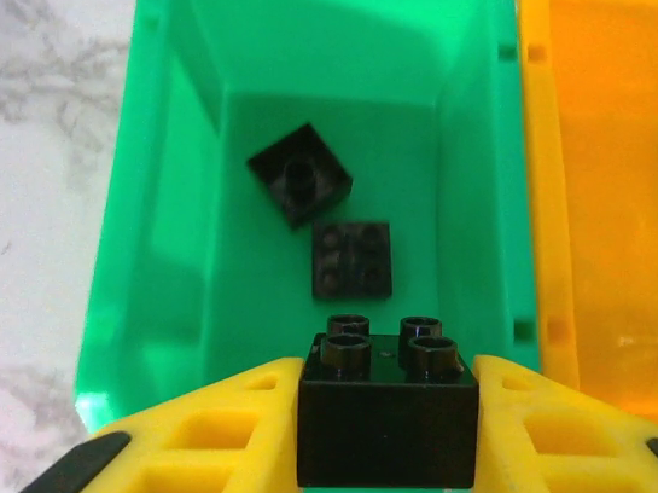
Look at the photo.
For the black brick seen at 384,431, the width is 31 millimetres.
Of the two, the orange bin seen at 638,192 and the black brick seen at 384,431, the one nearest the camera is the black brick.
